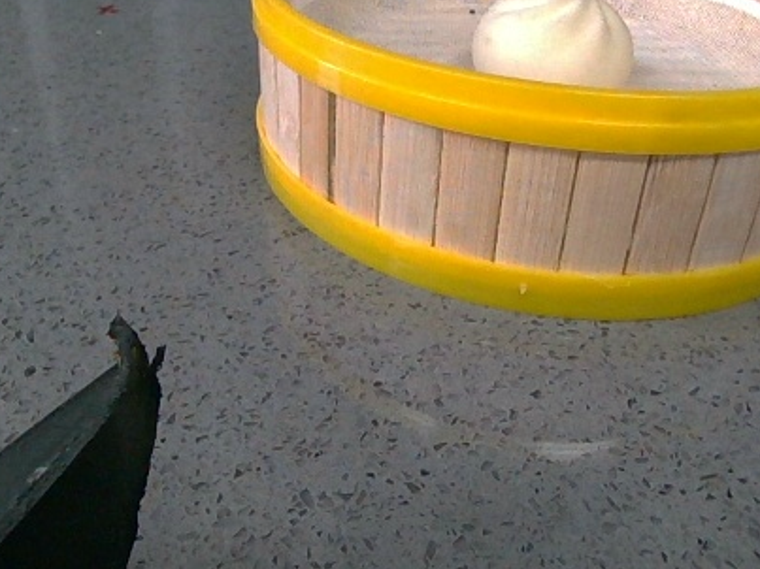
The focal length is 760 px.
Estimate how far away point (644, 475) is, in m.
0.17
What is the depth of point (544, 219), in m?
0.20
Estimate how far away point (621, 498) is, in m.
0.16
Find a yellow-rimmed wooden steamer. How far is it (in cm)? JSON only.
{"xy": [549, 202], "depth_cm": 19.4}
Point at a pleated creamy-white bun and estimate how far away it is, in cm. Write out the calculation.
Location: (553, 36)
Opposite edges: (479, 22), (632, 42)
Size in the image = √((632 - 479)² + (42 - 22)²) = 154 px
Real size ≈ 5.4 cm
Distance = focal length · real size / size in the image = 760 · 5.4 / 154 = 26.6 cm
